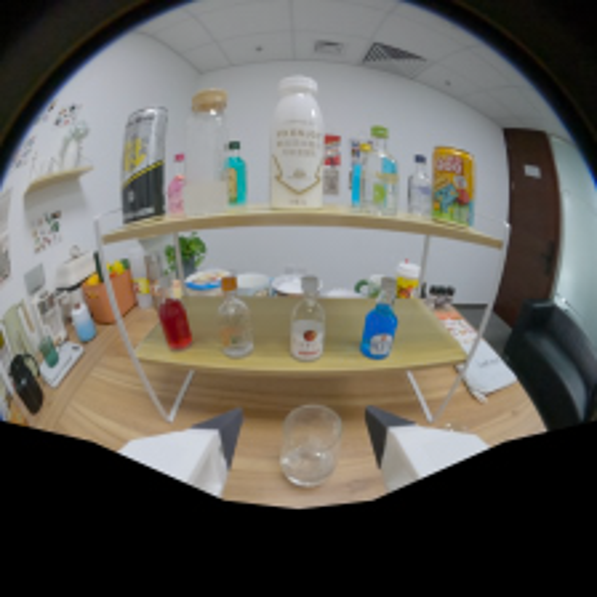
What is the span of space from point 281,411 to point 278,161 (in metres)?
0.379

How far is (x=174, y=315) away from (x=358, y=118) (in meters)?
2.140

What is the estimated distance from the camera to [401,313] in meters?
0.380

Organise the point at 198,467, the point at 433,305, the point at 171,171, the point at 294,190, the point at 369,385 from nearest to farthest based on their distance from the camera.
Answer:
the point at 198,467, the point at 294,190, the point at 369,385, the point at 433,305, the point at 171,171

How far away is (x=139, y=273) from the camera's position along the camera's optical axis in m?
0.645

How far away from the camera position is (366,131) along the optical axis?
156.4cm

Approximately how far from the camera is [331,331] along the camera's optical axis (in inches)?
13.02

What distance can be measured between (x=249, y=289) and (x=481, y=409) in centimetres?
66.2

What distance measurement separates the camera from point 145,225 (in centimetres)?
18.6

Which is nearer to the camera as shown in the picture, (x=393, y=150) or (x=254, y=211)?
(x=254, y=211)

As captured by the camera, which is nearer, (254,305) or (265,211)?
(265,211)

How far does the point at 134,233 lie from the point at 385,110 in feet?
7.497

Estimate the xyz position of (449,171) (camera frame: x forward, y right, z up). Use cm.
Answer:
(17.9, 16.0, 13.6)

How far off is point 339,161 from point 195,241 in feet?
4.369

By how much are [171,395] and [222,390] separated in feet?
0.356

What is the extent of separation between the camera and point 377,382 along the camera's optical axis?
1.448ft

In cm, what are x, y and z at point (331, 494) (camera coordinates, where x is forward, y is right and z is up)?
(23.4, 4.6, -27.0)

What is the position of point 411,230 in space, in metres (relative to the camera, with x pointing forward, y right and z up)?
(0.188, 0.103, 0.063)

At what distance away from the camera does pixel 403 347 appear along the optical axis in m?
0.293

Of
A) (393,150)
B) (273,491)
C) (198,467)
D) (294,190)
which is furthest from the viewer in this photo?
(393,150)

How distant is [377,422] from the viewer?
0.104 m

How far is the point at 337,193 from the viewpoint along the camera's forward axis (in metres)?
1.832

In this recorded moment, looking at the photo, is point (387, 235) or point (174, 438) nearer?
point (174, 438)
